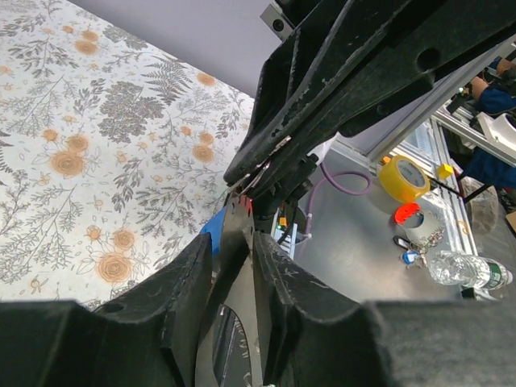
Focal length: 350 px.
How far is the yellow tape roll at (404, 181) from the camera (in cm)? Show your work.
True size: about 9.9 cm
Edges: (388, 163), (419, 197)
Size in pixels = sqrt((419 - 388)^2 + (197 - 163)^2) = 46 px
Distance = focal length * true size / size in pixels = 350 * 9.9 / 46 = 75.3 cm
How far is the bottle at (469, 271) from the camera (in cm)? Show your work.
True size: about 5.9 cm
Edges: (468, 286), (471, 256)
Size in pixels = sqrt((471 - 468)^2 + (286 - 256)^2) = 30 px
Distance = focal length * true size / size in pixels = 350 * 5.9 / 30 = 68.8 cm
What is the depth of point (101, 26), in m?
0.699
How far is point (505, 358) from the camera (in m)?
0.030
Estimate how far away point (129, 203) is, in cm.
49.5
